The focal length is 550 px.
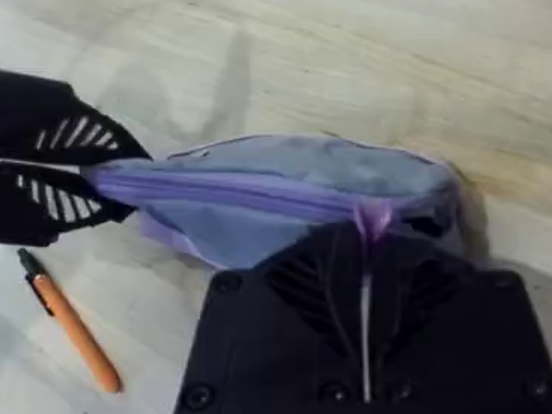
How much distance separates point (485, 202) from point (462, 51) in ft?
0.308

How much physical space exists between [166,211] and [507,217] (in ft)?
0.590

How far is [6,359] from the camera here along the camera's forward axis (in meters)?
0.457

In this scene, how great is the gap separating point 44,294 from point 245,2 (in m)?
0.261

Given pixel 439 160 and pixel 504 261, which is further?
pixel 439 160

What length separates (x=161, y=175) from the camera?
284 mm

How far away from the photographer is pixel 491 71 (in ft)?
1.001

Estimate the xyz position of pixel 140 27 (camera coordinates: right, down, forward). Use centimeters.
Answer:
(-10.6, -14.3, 45.7)

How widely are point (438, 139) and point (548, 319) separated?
118 mm

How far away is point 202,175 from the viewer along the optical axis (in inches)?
10.76

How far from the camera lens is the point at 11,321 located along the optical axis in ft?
1.521

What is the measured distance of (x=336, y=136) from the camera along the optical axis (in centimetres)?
34.8

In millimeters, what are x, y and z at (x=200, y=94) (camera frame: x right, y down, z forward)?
(-53, -82, 413)

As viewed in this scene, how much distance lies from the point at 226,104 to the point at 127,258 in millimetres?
131

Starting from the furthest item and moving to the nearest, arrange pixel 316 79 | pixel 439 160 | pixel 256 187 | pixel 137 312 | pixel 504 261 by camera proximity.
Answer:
pixel 137 312
pixel 316 79
pixel 439 160
pixel 504 261
pixel 256 187

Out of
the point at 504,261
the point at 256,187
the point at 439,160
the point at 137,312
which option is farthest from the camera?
the point at 137,312

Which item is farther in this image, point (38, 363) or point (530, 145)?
point (38, 363)

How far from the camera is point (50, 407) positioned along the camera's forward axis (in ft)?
1.396

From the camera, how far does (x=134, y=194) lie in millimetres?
293

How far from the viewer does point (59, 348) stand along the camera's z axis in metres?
0.433

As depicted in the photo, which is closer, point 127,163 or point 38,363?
point 127,163

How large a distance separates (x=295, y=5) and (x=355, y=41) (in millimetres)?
59

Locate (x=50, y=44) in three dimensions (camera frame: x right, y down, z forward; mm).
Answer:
(-191, -141, 508)
